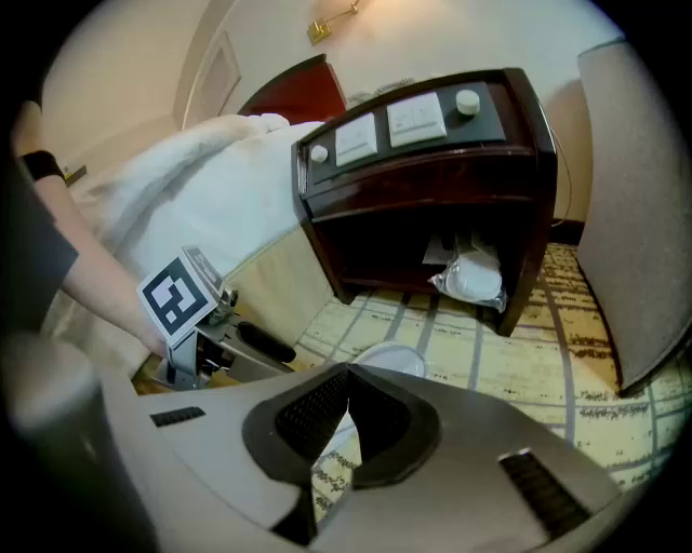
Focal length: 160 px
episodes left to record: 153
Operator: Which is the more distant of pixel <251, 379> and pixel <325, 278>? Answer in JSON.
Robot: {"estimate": "pixel <325, 278>"}
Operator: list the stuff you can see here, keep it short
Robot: nightstand, bed, wall lamp, patterned carpet, grippers, arm, plastic-wrapped white item
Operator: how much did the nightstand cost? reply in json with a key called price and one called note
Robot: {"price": null, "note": "can't tell the price from a photo"}
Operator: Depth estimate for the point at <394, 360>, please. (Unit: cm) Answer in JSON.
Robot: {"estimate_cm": 29.9}
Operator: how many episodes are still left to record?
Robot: there are 153 episodes left to record.
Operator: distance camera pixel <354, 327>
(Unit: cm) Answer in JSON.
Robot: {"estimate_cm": 47.4}
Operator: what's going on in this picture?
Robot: a gripper camera looks out over a bedroom with a dark wooden nightstand next to a bed with white bedding, while someone's arm reaches in on the left near a second gripper.
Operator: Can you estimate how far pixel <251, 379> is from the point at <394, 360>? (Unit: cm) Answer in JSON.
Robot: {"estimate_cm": 25.4}
